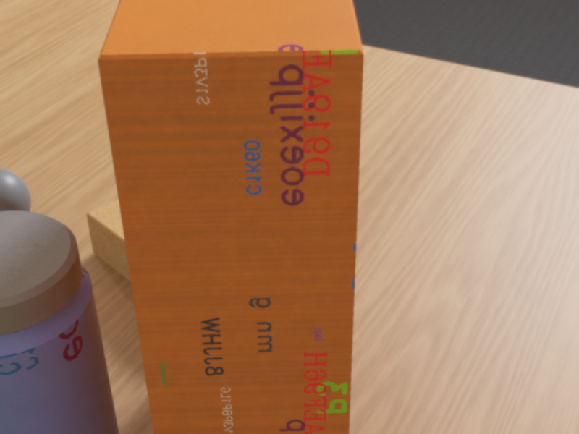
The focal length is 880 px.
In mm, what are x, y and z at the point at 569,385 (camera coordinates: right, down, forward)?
(132, 79, 414)

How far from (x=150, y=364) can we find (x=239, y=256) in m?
0.044

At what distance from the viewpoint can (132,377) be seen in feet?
1.383

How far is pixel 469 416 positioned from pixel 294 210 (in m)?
0.229

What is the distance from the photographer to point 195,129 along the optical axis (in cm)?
19.2

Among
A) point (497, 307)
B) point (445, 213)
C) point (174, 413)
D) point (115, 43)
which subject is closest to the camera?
point (115, 43)

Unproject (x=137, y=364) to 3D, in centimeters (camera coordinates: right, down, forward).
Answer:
(-7.4, 7.2, 42.9)

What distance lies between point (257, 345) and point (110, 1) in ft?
2.152

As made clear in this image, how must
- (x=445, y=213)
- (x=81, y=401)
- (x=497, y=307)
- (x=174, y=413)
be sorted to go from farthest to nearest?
(x=445, y=213), (x=497, y=307), (x=81, y=401), (x=174, y=413)

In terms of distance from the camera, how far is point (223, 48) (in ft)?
0.605

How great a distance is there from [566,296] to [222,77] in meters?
0.331

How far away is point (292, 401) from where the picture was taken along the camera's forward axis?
24.2 cm

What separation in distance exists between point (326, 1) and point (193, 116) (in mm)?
43

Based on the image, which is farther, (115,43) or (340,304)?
(340,304)

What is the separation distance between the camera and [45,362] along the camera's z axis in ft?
0.971

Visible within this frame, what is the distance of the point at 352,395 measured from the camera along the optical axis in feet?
1.346

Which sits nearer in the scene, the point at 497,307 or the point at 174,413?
the point at 174,413

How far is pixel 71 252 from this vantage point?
0.985 ft

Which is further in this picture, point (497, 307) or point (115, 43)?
point (497, 307)

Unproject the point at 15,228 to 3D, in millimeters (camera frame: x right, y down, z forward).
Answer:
(-97, 4, 311)

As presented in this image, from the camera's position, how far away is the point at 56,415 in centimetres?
31.1

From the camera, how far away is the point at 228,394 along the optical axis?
0.786 feet

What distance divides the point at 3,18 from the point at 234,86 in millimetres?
668
